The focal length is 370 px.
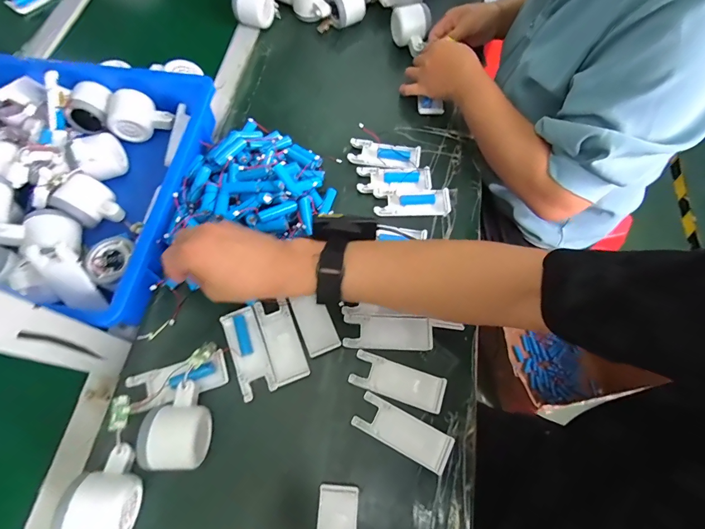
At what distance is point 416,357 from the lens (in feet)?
1.449

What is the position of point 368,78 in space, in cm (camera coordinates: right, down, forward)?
(2.9, -32.4, 64.9)

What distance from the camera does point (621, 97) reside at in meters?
0.392

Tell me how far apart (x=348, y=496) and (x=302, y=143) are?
490 millimetres

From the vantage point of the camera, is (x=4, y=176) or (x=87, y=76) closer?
(x=4, y=176)

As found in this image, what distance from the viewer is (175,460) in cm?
35.8

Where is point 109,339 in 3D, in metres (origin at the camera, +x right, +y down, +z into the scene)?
(-0.257, 0.079, 0.393)

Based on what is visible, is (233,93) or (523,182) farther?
(233,93)

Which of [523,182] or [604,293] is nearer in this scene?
[604,293]

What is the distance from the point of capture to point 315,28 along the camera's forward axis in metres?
0.697

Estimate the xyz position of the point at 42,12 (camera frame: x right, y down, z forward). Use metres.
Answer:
(-0.625, -0.507, 0.750)

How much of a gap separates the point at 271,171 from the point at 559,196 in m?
0.366

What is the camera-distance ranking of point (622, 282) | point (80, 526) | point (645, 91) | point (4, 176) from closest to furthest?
point (622, 282)
point (80, 526)
point (645, 91)
point (4, 176)

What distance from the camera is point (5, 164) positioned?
0.446 m

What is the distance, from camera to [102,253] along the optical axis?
434 mm

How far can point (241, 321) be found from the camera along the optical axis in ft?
1.479

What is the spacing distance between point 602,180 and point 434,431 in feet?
1.145

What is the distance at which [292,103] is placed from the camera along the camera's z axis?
2.001ft

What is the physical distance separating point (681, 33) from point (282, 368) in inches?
20.57

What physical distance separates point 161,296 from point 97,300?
6.6cm

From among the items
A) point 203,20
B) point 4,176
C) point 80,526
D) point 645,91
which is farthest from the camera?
point 203,20

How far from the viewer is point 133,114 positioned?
1.774ft

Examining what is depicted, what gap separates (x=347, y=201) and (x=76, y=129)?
422 millimetres
